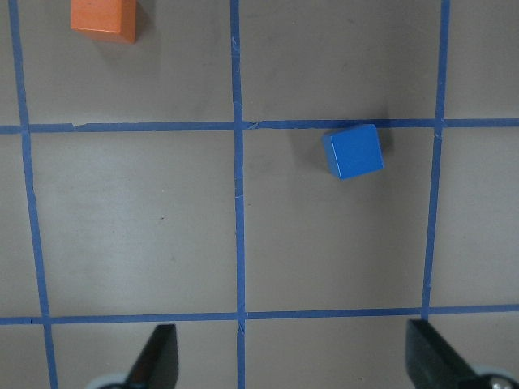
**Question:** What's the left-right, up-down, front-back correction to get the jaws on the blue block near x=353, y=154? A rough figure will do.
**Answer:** Approximately 86 millimeters right, 73 millimeters up and 251 millimeters forward.

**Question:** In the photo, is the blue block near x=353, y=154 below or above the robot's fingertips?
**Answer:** The blue block near x=353, y=154 appears above the robot's fingertips in the photo.

